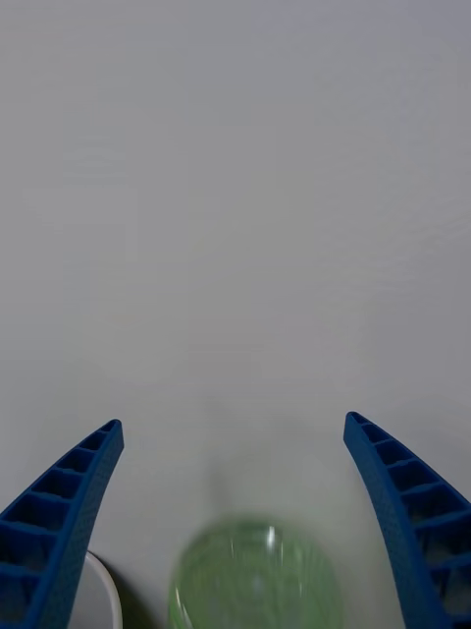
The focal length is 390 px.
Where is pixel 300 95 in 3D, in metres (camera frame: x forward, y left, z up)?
(0.251, -0.044, 0.144)

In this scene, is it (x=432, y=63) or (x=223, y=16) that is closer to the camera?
(x=432, y=63)

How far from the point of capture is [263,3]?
258 millimetres

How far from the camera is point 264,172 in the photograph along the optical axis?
256 mm

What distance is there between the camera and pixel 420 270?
0.237 metres

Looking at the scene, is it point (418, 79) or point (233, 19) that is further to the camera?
point (233, 19)

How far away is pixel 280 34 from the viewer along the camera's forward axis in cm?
25.5

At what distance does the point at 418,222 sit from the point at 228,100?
0.494 feet

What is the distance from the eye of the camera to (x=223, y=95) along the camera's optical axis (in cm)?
26.3

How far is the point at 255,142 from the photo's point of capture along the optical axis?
0.258 meters

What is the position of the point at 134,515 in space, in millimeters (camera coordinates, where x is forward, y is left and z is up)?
(274, 71, -144)

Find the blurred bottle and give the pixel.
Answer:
(255,575)

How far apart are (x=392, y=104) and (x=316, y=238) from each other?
3.72 inches

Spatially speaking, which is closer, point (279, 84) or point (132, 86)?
point (279, 84)

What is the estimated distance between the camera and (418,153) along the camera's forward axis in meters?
0.237

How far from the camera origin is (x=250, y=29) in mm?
260

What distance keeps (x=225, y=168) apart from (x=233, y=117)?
3.5cm

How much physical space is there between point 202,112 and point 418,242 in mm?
169
